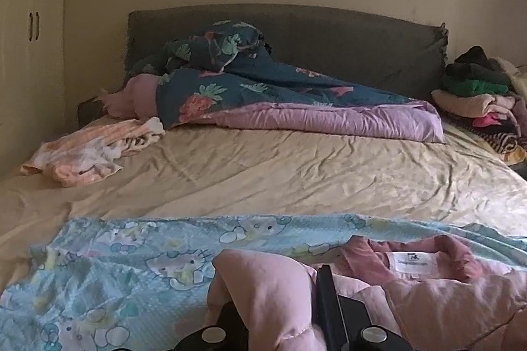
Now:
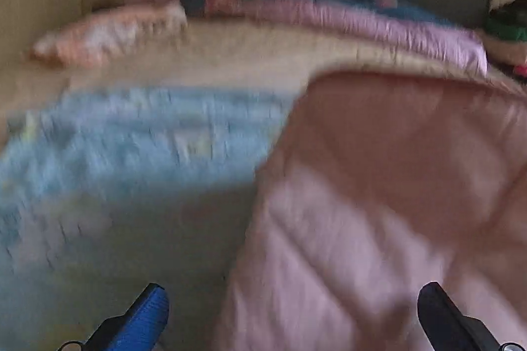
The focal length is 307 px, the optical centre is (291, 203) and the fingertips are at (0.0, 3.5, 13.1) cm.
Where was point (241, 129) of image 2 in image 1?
[214, 255]
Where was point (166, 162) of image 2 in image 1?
[160, 287]
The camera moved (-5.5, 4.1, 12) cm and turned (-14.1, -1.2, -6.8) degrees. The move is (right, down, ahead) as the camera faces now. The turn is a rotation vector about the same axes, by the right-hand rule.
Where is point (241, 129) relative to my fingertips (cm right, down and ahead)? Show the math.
In image 1: (214, 255)
Lens distortion: too large to triangulate
Depth ≈ 35.4 cm
Right of the camera ≈ -5.9 cm
Down from the camera ≈ -8.8 cm
Offset = (right, down, depth) - fingertips = (-5.9, -8.8, 35.4) - (0.0, 3.5, 13.1) = (-5.9, -12.3, 22.3) cm
Is that point where the fingertips would close? no
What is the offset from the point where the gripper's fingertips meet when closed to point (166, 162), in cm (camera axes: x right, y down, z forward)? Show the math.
In image 1: (160, 287)
Lens distortion: too large to triangulate
Depth ≈ 29.7 cm
Right of the camera ≈ -13.0 cm
Down from the camera ≈ -4.3 cm
Offset = (right, down, depth) - fingertips = (-13.0, -4.3, 29.7) - (0.0, 3.5, 13.1) = (-13.0, -7.8, 16.6) cm
Is that point where the fingertips would close? no
